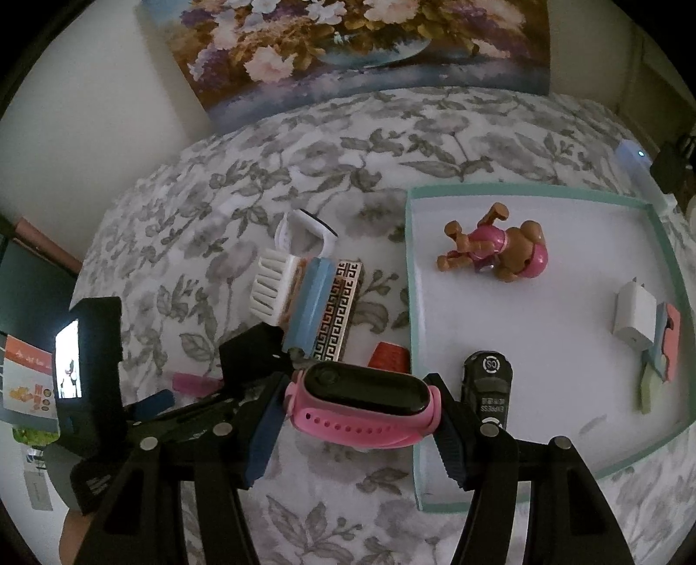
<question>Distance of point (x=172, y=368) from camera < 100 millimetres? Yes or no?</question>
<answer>No.</answer>
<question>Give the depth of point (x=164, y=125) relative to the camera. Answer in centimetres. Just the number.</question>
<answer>38.2</answer>
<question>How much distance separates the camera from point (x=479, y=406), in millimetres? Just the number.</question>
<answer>133</answer>
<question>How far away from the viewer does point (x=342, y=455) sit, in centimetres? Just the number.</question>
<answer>16.9</answer>
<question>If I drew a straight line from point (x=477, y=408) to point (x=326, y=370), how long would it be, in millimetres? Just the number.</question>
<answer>98</answer>
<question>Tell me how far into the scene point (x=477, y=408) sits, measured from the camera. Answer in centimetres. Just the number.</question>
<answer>13.4</answer>
